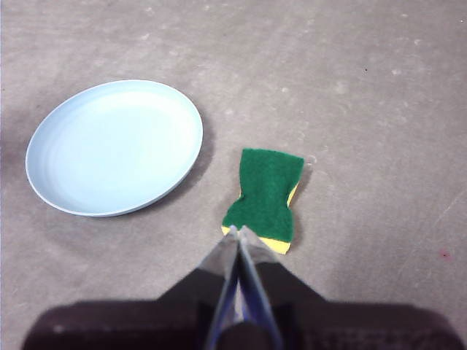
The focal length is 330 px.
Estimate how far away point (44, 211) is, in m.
0.361
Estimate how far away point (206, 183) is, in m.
0.377
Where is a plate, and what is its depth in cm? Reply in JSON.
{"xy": [114, 147], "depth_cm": 39.8}
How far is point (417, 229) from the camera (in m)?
0.335
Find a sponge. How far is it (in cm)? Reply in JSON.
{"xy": [265, 195], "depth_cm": 32.4}
